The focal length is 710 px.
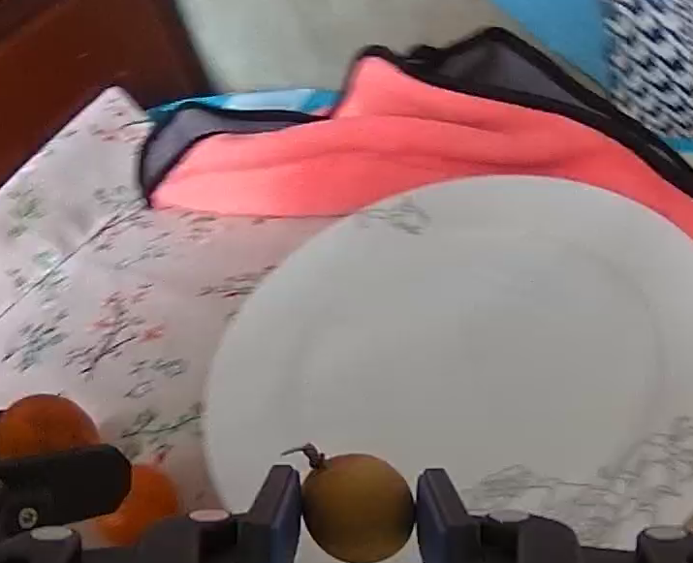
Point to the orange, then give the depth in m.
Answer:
(45, 424), 0.182 m

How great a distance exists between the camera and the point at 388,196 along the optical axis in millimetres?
356

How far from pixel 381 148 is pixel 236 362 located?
135 millimetres

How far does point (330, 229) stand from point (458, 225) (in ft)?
0.20

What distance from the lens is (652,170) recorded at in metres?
0.30

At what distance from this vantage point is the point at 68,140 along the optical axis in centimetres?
45.2

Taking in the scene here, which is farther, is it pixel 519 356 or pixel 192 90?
pixel 192 90

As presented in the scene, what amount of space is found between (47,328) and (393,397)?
21.0 cm

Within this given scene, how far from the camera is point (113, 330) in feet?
1.15

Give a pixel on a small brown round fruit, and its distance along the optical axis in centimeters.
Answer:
(360,509), 13.4 centimeters

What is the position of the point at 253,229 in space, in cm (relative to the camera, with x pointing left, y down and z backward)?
(5.0, -2.8, -38.4)

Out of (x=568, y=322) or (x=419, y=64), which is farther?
(x=419, y=64)

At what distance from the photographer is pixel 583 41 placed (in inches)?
14.49

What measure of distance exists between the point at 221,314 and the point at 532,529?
0.26 m

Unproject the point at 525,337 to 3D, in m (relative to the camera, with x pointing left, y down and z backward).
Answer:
(-0.069, 0.021, -0.272)

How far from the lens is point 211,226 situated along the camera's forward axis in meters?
0.40

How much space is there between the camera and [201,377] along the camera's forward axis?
1.019 ft

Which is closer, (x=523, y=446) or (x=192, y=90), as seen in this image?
(x=523, y=446)

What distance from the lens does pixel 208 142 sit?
0.38 m
